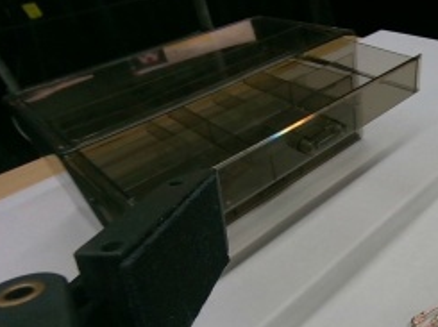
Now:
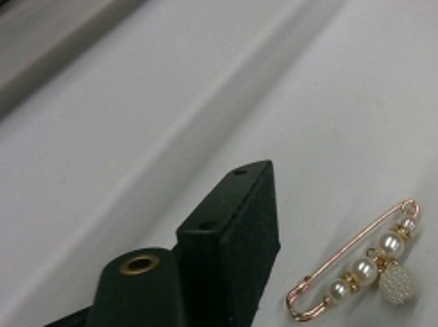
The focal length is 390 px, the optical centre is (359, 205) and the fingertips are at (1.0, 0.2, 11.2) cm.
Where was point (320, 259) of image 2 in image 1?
[431, 305]
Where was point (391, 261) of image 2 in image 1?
out of view
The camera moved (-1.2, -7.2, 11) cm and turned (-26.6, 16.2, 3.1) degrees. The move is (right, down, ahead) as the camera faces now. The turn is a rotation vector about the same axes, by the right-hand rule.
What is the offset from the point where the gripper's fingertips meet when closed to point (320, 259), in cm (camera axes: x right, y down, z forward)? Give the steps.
Match in image 1: (431, 305)
Lens distortion: small
Without the rotation = (431, 305) rotated by (26.6, -16.2, -3.1) degrees = (318, 118)
Shift in y = 118 - 259 = -141 px
Pixels from centre = 118 - 205 = -87 px
Depth = (focal length * move down - pixels from centre * move ahead) / shift = (390 * (-7.2) - (-87) * 11) / (-141) = (-2808 - (-957)) / (-141) = -1851 / (-141) = 13.1 cm
Right of the camera = (x - centre x) * depth / focal length = (320 - 359) * 13.1 / 390 = -1.3 cm
Down from the camera = (y - centre y) * depth / focal length = (259 - 205) * 13.1 / 390 = 1.8 cm
Offset = (right, down, depth) - fingertips = (-1.3, 1.8, 13.1) - (1.0, 0.2, 11.2) = (-2.3, 1.6, 1.9) cm
Between the fingers? no
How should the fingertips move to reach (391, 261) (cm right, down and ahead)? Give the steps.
Match in image 1: out of view, so can't triangulate
Depth: about 13.4 cm
Right of the camera = (x - centre x) * depth / focal length = (391 - 359) * 13.4 / 390 = 1.1 cm
Down from the camera = (y - centre y) * depth / focal length = (261 - 205) * 13.4 / 390 = 1.9 cm
Offset = (right, down, depth) - fingertips = (1.1, 1.9, 13.4) - (1.0, 0.2, 11.2) = (0.1, 1.7, 2.2) cm
Between the fingers? no
